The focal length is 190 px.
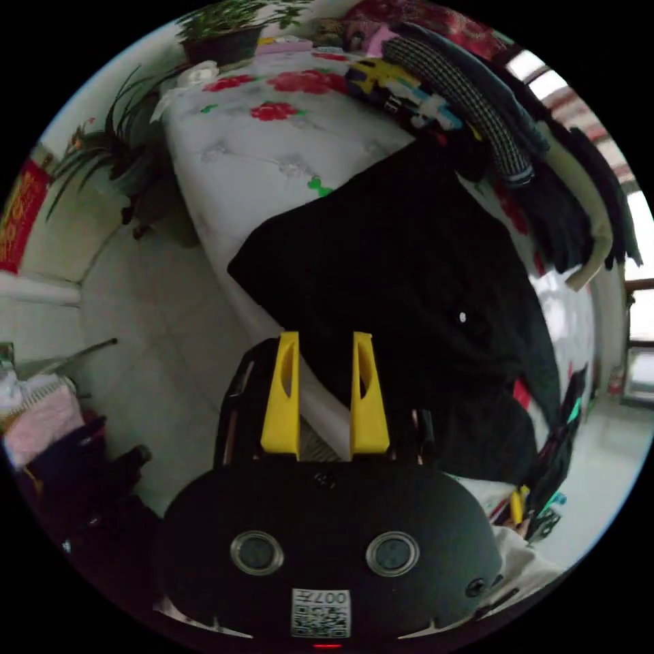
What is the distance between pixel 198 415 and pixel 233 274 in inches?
46.66

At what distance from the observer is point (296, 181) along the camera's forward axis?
196 mm

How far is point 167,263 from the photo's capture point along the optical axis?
958mm

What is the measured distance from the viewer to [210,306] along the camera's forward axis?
1.014 meters

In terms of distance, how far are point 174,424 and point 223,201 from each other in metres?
1.321

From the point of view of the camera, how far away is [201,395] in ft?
3.173

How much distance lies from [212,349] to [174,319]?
0.337 metres

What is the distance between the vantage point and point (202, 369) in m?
0.983

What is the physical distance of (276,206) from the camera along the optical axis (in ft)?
0.630

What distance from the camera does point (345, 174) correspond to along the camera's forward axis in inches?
8.33

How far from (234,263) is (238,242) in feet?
0.115

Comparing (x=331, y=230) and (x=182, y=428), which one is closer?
(x=331, y=230)

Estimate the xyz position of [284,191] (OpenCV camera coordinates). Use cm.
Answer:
(-5.6, -17.2, 19.3)

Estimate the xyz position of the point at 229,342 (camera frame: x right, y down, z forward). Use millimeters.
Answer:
(-587, 56, 1027)

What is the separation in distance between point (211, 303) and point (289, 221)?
1065 mm

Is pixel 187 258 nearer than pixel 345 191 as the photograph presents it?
No

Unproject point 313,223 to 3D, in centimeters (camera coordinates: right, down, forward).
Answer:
(-1.8, -12.0, 19.3)

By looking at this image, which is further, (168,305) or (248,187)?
(168,305)

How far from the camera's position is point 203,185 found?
17.7cm

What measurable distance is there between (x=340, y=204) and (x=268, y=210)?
0.085 metres

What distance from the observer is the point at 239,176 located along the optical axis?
182mm
